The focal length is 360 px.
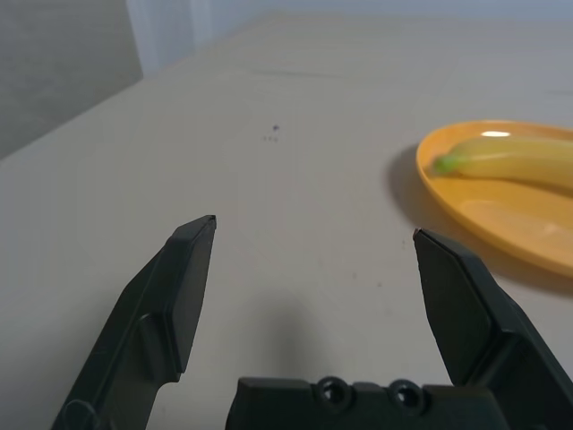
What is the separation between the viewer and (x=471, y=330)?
8.8cm

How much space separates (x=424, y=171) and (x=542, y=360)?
21.3 centimetres

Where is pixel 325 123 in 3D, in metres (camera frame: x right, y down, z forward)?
(0.040, -0.096, 0.362)

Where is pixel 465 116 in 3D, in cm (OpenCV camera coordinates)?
(18.5, -10.5, 36.5)

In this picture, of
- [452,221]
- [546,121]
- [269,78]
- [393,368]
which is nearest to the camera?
[393,368]

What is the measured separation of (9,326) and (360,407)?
0.688 ft

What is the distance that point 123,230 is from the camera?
0.245 meters

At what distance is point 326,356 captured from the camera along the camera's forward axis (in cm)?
17.0

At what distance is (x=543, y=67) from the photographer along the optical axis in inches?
18.09

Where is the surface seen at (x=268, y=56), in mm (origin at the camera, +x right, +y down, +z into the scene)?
(-29, -251, 553)

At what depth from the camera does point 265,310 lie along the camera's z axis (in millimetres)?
192

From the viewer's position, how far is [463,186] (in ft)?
0.866

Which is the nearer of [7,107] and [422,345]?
[422,345]

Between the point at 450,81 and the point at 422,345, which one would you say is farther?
the point at 450,81

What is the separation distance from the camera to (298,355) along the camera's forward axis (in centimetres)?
17.2

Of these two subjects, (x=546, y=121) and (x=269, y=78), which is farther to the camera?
(x=269, y=78)

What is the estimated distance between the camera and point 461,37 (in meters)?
0.586

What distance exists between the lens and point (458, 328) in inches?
3.69

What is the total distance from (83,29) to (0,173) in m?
0.393

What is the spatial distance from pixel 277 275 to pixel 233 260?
0.031 metres

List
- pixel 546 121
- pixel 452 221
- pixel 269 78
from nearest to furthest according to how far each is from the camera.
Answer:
pixel 452 221
pixel 546 121
pixel 269 78

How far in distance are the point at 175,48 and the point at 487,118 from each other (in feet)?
1.943

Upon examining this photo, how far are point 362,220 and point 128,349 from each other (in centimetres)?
19.6
